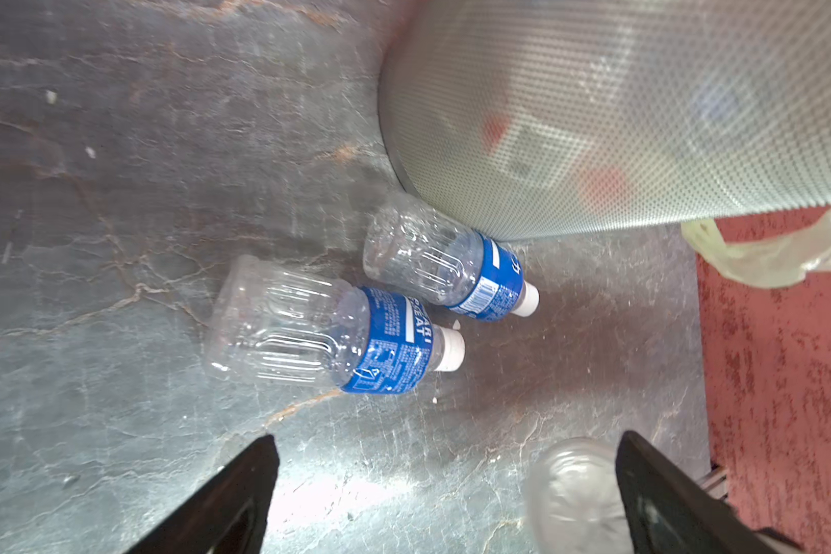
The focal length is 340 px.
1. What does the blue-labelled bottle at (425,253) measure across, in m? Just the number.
0.059
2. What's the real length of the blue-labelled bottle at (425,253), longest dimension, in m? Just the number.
0.161
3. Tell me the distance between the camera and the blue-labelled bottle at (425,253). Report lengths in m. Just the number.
0.235
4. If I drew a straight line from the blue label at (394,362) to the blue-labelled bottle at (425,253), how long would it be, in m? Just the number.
0.069
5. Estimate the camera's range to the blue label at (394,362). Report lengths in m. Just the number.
0.210
